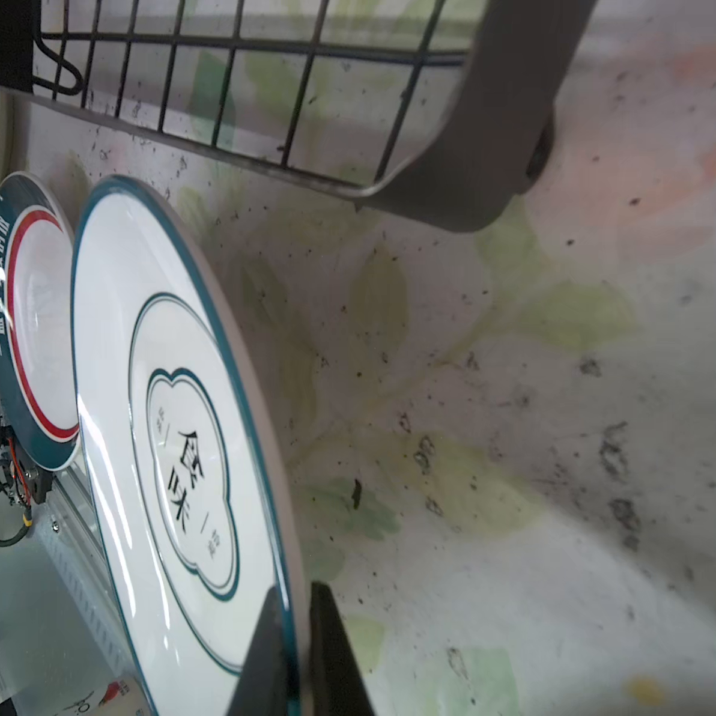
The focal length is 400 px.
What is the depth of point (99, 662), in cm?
35.3
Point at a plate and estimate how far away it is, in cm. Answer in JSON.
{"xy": [27, 236], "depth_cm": 30.8}
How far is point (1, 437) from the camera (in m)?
0.38
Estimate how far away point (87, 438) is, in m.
0.22
